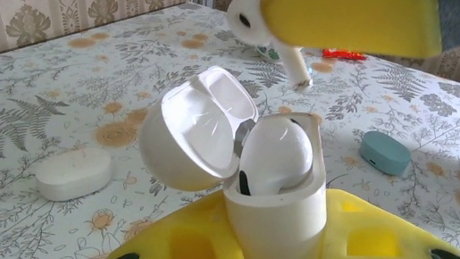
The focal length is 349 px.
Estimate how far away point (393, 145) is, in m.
0.41
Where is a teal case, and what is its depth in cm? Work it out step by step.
Pixel: (385, 152)
Opposite edges: (361, 142), (408, 166)
Span in the image = sqrt((408 - 361)**2 + (166 - 142)**2) = 53 px
Real span ~ 5.8 cm
Depth = focal length * real span / span in the image = 349 * 5.8 / 53 = 38.2 cm
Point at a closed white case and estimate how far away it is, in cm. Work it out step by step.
Pixel: (72, 174)
Opposite edges: (68, 150), (80, 195)
Span in the image = sqrt((80 - 68)**2 + (195 - 150)**2) = 47 px
Real span ~ 4.3 cm
Depth = focal length * real span / span in the image = 349 * 4.3 / 47 = 31.9 cm
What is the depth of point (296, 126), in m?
0.08
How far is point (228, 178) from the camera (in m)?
0.07
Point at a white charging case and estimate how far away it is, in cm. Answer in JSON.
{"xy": [277, 227], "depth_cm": 6.4}
